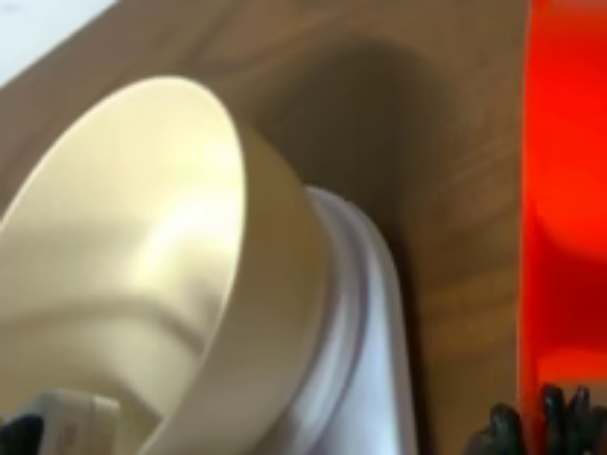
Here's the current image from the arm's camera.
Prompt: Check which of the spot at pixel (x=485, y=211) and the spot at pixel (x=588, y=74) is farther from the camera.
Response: The spot at pixel (x=485, y=211)

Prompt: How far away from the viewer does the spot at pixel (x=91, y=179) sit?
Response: Approximately 439 millimetres

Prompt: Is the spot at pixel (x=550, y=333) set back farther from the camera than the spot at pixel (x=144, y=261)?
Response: No

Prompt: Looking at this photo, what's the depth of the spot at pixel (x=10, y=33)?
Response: Approximately 712 millimetres

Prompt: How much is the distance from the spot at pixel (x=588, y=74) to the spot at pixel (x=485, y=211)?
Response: Approximately 295 millimetres

